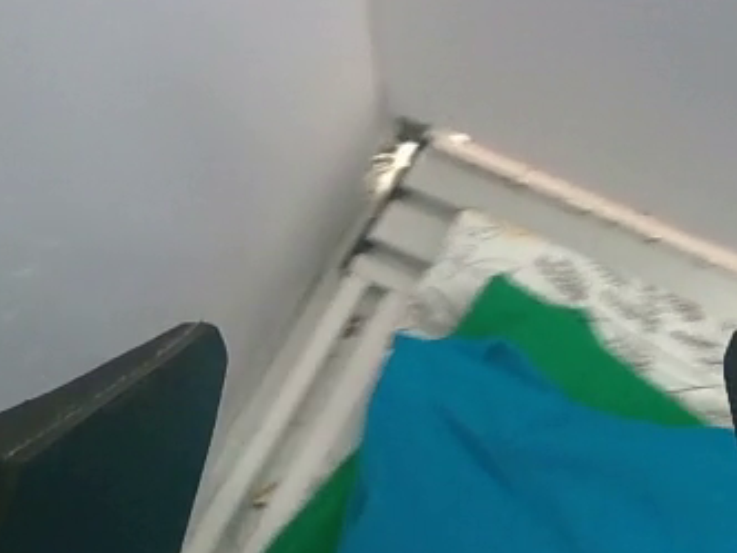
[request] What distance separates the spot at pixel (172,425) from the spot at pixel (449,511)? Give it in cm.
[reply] 15.3 cm
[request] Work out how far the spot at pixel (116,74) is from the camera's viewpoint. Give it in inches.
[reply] 8.1 in
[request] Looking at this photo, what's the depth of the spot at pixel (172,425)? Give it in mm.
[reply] 133 mm
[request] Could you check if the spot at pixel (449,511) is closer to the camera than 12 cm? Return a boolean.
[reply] false
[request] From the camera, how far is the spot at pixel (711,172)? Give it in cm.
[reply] 31.3 cm
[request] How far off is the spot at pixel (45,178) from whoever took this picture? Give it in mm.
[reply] 198 mm
